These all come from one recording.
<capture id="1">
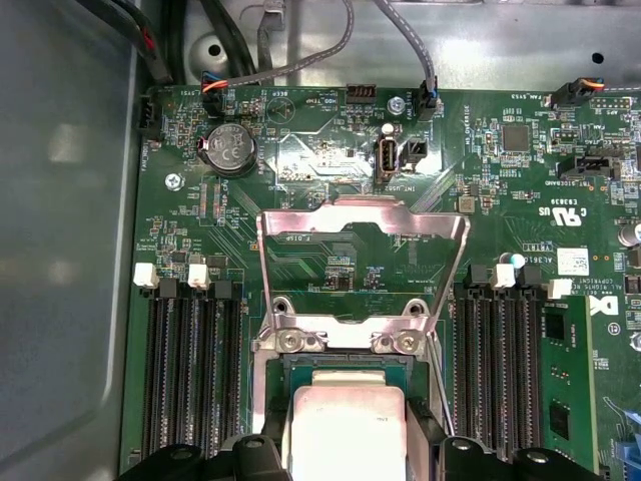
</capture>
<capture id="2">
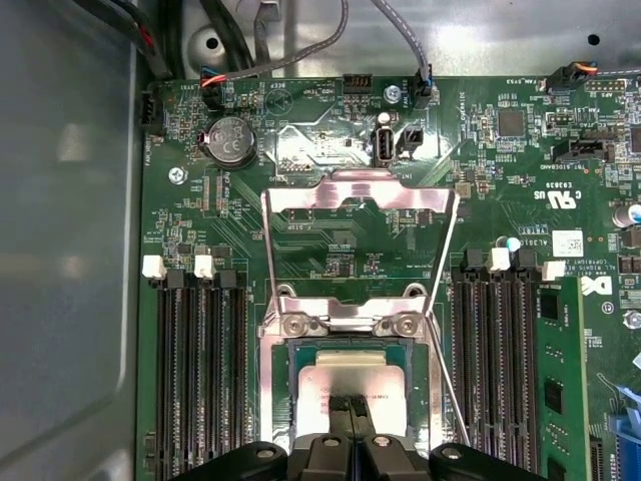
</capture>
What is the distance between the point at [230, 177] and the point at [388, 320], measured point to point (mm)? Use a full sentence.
The distance separating the point at [230, 177] and the point at [388, 320] is roughly 90 millimeters.
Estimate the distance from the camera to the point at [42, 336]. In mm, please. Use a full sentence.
The camera's distance to the point at [42, 336] comes out to 116 millimeters.
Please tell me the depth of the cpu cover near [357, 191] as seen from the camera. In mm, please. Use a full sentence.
From the viewpoint of this photo, the cpu cover near [357, 191] is 120 millimeters away.
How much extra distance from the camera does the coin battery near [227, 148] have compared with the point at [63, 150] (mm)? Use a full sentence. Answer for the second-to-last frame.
The difference in camera distance, the coin battery near [227, 148] minus the point at [63, 150], is 40 millimeters.
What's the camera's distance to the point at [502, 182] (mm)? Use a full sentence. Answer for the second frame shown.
From where the picture was taken, the point at [502, 182] is about 171 millimeters away.
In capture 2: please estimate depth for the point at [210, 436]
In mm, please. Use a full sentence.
The z-distance from the camera to the point at [210, 436] is 163 millimeters.
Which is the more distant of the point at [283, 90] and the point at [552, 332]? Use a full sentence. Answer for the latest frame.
In terms of distance to the camera, between the point at [283, 90] and the point at [552, 332] the larger belongs to the point at [283, 90].
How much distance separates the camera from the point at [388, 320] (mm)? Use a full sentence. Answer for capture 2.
The distance between the lens and the point at [388, 320] is 162 millimeters.
